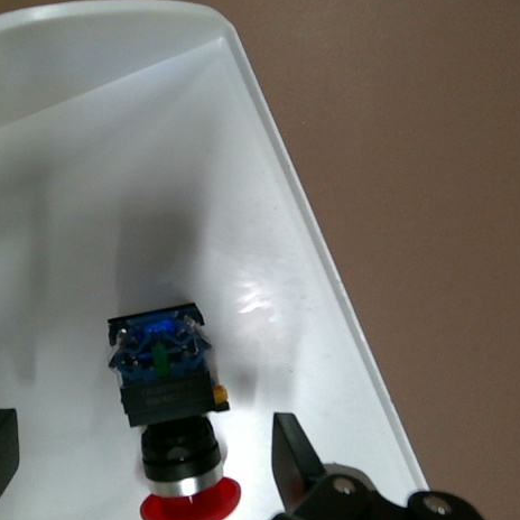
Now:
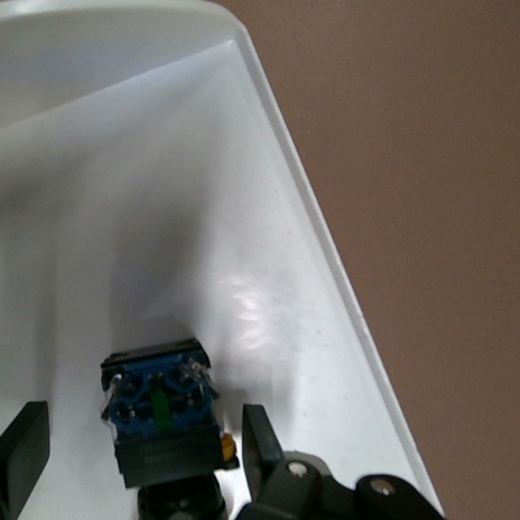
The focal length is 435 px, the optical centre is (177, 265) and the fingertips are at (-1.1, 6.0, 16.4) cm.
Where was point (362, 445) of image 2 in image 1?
[343, 399]
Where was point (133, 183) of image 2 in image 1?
[135, 166]
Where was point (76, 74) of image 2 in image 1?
[82, 72]
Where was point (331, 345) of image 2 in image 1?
[314, 309]
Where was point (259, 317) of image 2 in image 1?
[249, 284]
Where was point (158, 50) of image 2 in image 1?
[155, 49]
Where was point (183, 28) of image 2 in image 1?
[177, 28]
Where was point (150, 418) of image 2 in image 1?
[151, 366]
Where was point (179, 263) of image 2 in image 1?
[177, 237]
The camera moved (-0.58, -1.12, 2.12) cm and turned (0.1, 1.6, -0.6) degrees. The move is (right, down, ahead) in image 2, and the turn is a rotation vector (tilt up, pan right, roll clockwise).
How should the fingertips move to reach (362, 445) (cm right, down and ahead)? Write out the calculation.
Same point in image 1: (343, 399)
Lens distortion: small
Without the rotation = (343, 399) rotated by (-0.1, -1.6, 0.6) degrees = (328, 400)
Disparity in y = 400 - 445 = -45 px
Pixels from centre = 400 - 265 = 135 px
Depth = (focal length * move down - pixels from centre * move ahead) / disparity = (435 * (-1.12) - 135 * 2.12) / (-45) = (-487.2 - 286.2) / (-45) = -773.4 / (-45) = 17.2 cm
Right of the camera = (x - centre x) * depth / focal length = (362 - 177) * 17.2 / 435 = 7.3 cm
Down from the camera = (y - centre y) * depth / focal length = (445 - 265) * 17.2 / 435 = 7.1 cm
From the fingertips = (right, down, depth) - fingertips = (7.3, 7.1, 17.2) - (-1.1, 6.0, 16.4) = (8.4, 1.1, 0.8) cm
Between the fingers? no
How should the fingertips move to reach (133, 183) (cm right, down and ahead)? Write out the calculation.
Same point in image 1: (135, 166)
Lens distortion: small
Without the rotation = (135, 166) rotated by (-0.1, -1.6, 0.6) degrees = (124, 166)
Disparity in y = 166 - 183 = -17 px
Pixels from centre = 166 - 265 = -99 px
Depth = (focal length * move down - pixels from centre * move ahead) / disparity = (435 * (-1.12) - (-99) * 2.12) / (-17) = (-487.2 - (-209.88)) / (-17) = -277.32 / (-17) = 16.3 cm
Right of the camera = (x - centre x) * depth / focal length = (133 - 177) * 16.3 / 435 = -1.6 cm
Down from the camera = (y - centre y) * depth / focal length = (183 - 265) * 16.3 / 435 = -3.1 cm
From the fingertips = (right, down, depth) - fingertips = (-1.6, -3.1, 16.3) - (-1.1, 6.0, 16.4) = (-0.5, -9.1, -0.1) cm
Between the fingers? no
